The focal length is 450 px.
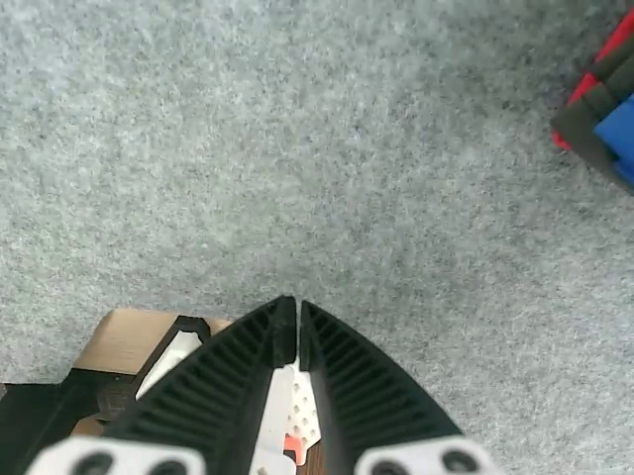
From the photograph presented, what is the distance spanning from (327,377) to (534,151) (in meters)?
0.13

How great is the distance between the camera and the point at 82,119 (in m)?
0.18

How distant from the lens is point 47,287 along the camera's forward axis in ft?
0.74

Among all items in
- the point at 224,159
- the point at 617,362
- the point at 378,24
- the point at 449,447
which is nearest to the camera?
the point at 449,447

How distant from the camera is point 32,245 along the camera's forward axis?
215 mm

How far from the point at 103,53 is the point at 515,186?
0.17 meters

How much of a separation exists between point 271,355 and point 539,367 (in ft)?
0.56

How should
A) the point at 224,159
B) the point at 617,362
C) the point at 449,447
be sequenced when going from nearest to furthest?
the point at 449,447, the point at 224,159, the point at 617,362

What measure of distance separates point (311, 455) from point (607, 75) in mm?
240

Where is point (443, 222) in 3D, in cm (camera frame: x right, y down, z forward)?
(5.0, -0.7, 19.4)

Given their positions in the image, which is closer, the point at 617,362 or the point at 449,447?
the point at 449,447

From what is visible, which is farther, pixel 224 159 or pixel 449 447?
pixel 224 159

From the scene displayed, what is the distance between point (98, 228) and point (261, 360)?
13.9 cm

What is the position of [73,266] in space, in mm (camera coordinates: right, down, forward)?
(-124, 14, 219)

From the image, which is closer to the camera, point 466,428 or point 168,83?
point 168,83

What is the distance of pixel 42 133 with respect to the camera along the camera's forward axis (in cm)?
18.6

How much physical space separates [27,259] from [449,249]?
0.662 ft

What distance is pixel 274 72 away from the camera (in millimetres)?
168

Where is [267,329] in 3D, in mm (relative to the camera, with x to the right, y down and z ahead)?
(-16, 24, 118)

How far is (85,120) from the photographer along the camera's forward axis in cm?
18.2

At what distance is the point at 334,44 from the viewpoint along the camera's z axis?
6.37 inches

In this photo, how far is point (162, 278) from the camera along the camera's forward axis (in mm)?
218

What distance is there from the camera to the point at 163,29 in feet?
0.54
